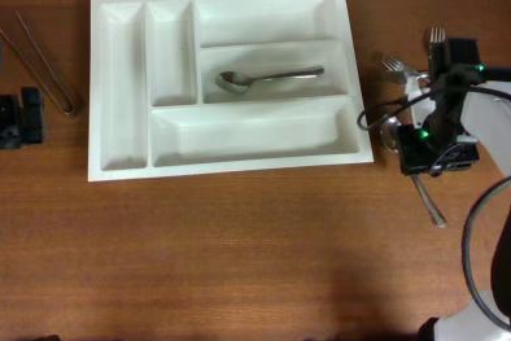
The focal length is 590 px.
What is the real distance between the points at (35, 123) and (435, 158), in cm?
52.0
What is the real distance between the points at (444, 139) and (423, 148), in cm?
5.7
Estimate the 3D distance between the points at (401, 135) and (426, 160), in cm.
4.7
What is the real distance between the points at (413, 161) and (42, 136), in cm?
48.8
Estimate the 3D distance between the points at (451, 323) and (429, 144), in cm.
23.0
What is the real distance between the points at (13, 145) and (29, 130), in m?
0.027
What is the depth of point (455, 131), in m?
0.720
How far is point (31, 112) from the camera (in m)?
0.693
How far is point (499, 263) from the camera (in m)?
0.508
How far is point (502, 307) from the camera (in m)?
0.498
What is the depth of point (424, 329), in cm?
71.9
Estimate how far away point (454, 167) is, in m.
0.813
